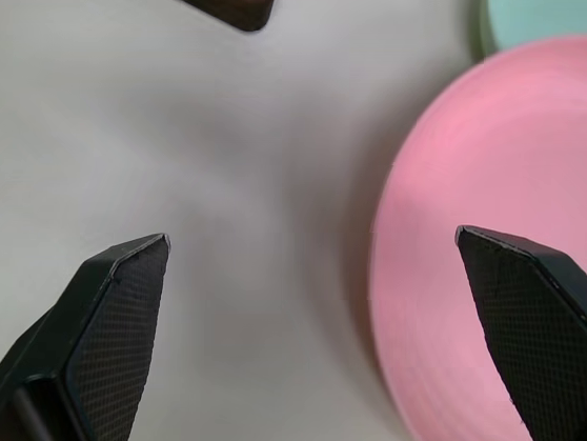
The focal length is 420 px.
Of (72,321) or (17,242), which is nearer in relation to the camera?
(72,321)

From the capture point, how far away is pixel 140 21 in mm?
182

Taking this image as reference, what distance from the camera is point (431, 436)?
155 mm

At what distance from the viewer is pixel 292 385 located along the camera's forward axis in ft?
0.512

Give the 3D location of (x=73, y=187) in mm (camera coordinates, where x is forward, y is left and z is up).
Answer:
(154, 84, 12)

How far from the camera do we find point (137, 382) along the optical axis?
7.8 cm

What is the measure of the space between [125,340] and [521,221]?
178 millimetres

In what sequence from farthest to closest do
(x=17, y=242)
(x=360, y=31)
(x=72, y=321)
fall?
(x=360, y=31) → (x=17, y=242) → (x=72, y=321)

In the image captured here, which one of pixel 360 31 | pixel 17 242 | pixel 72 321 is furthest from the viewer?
pixel 360 31

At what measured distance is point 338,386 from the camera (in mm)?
160

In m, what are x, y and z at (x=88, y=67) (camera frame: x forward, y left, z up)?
(0.169, 0.086, 0.064)

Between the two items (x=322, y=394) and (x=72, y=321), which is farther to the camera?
(x=322, y=394)

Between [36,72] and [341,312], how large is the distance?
158mm

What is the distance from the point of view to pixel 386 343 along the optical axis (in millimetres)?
161

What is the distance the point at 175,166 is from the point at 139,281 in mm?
94

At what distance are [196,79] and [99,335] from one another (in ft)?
0.468

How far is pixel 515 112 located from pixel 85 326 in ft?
0.636

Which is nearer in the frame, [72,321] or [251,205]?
[72,321]

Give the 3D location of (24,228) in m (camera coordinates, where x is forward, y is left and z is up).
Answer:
(0.146, 0.097, -0.003)

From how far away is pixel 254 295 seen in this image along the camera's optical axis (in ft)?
0.528

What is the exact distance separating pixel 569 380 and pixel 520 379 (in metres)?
0.014

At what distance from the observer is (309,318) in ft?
0.539

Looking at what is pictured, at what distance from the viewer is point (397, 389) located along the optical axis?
0.154 meters
